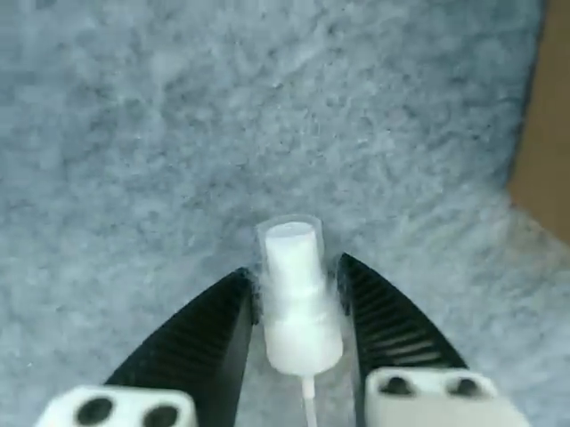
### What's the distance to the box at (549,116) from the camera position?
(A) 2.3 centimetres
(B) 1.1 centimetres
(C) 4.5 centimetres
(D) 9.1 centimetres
D

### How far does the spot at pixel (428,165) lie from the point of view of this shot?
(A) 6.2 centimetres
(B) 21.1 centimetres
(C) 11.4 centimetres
C

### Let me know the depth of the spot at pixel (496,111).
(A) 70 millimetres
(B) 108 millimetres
B

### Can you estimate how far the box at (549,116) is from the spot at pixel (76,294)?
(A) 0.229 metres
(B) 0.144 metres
B

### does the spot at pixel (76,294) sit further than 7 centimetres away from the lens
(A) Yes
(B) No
A

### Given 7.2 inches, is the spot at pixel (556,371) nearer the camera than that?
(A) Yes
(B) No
A

